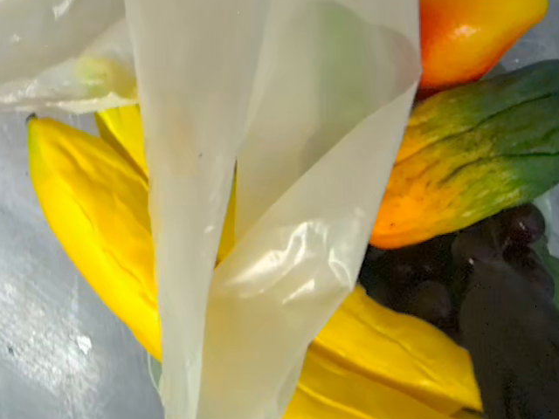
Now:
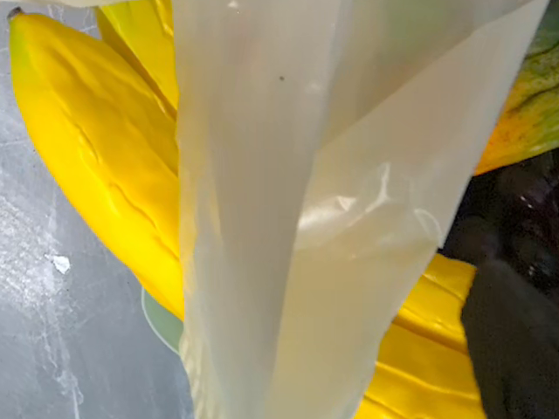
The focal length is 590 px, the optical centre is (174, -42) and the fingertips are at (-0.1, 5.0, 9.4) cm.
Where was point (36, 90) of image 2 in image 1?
[46, 176]
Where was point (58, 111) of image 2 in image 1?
[63, 192]
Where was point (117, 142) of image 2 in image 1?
[109, 215]
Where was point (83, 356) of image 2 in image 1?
out of view
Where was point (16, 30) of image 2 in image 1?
[32, 131]
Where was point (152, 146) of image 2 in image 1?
[137, 217]
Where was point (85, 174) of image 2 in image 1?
[85, 242]
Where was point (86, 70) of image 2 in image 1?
[85, 159]
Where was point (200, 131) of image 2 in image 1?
[166, 202]
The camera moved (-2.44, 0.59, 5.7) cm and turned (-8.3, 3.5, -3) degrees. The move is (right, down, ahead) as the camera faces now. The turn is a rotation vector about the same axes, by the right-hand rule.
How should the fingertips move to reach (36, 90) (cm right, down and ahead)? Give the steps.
Match in image 1: (46, 176)
Lens distortion: small
With the camera's turn undone = (46, 176) rotated by (8.3, -3.5, 3) degrees = (5, 78)
Disparity in x = 5 - 36 = -31 px
Pixels from centre = 5 - 174 = -169 px
Depth = (focal length * move right - pixels from centre * move ahead) / disparity = (590 * (-2.44) - (-169) * 5.7) / (-31) = (-1439.6 - (-963.3)) / (-31) = -476.3 / (-31) = 15.4 cm
Right of the camera ~ -3.6 cm
Down from the camera ~ 3.2 cm
From the fingertips = (right, down, depth) - fingertips = (-3.6, 3.2, 15.4) - (-0.1, 5.0, 9.4) = (-3.5, -1.8, 6.0) cm
Between the fingers? no
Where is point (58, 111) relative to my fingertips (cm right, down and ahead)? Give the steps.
Match in image 1: (63, 192)
Lens distortion: small
With the camera's turn undone = (63, 192) rotated by (8.3, -3.5, 3) degrees = (21, 94)
Disparity in x = 21 - 58 = -37 px
Pixels from centre = 21 - 174 = -153 px
Depth = (focal length * move right - pixels from centre * move ahead) / disparity = (590 * (-2.44) - (-153) * 5.7) / (-37) = (-1439.6 - (-872.1)) / (-37) = -567.5 / (-37) = 15.3 cm
Right of the camera ~ -3.0 cm
Down from the camera ~ 3.7 cm
From the fingertips = (right, down, depth) - fingertips = (-3.0, 3.7, 15.3) - (-0.1, 5.0, 9.4) = (-2.9, -1.3, 5.9) cm
Between the fingers? no
